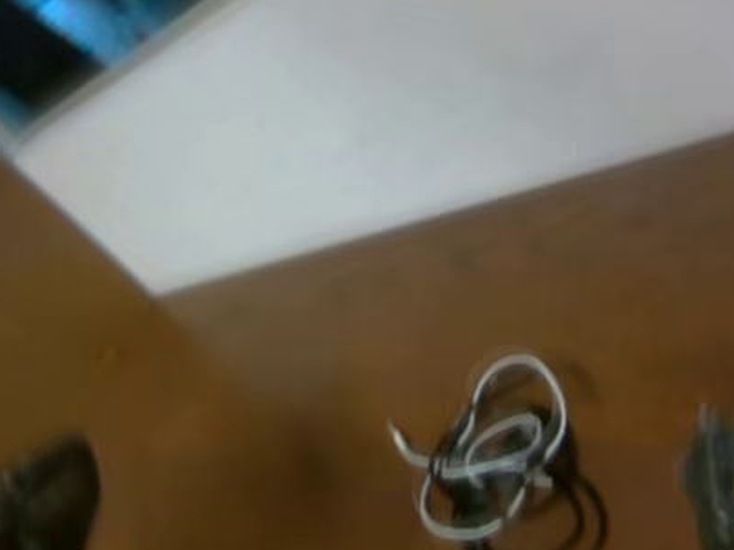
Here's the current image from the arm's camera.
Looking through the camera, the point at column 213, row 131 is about 0.824 m away.
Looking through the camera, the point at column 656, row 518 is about 0.384 m away.
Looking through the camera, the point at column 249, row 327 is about 0.865 m away.
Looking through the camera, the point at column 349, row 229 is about 0.872 m away.
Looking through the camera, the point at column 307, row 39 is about 0.674 m away.
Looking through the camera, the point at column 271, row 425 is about 0.679 m away.
